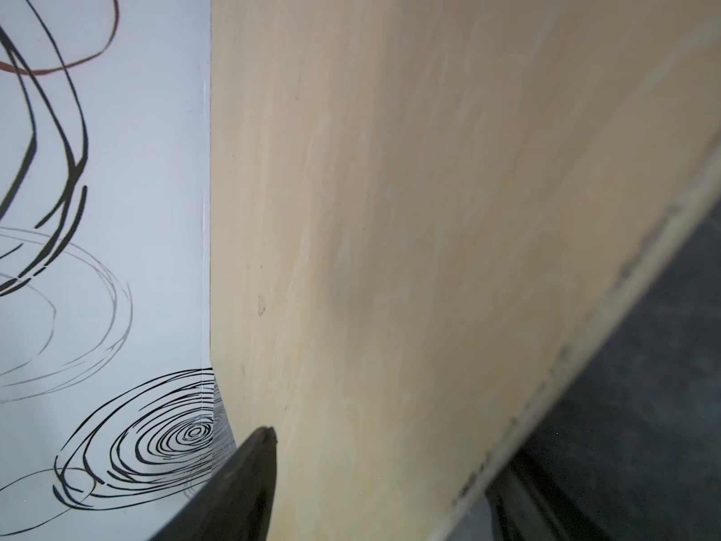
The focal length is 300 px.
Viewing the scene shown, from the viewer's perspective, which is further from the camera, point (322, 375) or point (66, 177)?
point (66, 177)

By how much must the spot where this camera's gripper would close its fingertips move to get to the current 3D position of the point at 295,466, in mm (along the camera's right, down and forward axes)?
(-51, 77, 119)

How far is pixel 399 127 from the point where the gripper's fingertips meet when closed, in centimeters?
9.6

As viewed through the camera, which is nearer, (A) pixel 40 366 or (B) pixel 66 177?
(B) pixel 66 177

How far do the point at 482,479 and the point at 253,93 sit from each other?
0.719 feet

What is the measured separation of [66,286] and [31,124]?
0.146 m

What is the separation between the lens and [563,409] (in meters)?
0.077

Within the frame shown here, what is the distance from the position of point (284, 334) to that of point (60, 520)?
23.02 inches

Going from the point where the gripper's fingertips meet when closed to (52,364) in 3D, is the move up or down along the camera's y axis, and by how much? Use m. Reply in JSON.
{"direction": "down", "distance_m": 0.046}

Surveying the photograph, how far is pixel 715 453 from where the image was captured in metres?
0.056

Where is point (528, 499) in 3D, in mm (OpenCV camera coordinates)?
(38, 48, 66)

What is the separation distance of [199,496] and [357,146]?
0.363ft

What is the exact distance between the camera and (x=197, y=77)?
28.0 cm

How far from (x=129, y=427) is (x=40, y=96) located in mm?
412

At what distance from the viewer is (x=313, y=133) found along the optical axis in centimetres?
14.4

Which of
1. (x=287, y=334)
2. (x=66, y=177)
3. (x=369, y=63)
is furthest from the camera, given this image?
(x=66, y=177)

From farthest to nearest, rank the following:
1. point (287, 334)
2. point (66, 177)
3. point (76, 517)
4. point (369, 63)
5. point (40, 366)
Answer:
point (76, 517) > point (40, 366) > point (66, 177) > point (287, 334) > point (369, 63)

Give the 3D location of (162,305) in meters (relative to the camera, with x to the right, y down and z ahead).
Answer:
(-0.239, 0.040, 0.385)

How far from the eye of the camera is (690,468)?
5.9cm

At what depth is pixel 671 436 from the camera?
61 millimetres

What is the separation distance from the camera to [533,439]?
8.5 centimetres

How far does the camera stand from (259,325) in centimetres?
23.7

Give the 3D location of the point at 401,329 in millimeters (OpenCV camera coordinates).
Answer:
(16, 21, 113)

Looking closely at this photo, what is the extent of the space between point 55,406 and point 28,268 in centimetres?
18.8

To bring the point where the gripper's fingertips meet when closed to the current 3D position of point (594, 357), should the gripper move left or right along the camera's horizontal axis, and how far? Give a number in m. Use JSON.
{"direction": "right", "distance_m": 0.050}

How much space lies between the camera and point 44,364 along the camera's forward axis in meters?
0.352

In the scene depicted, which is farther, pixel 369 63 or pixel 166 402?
pixel 166 402
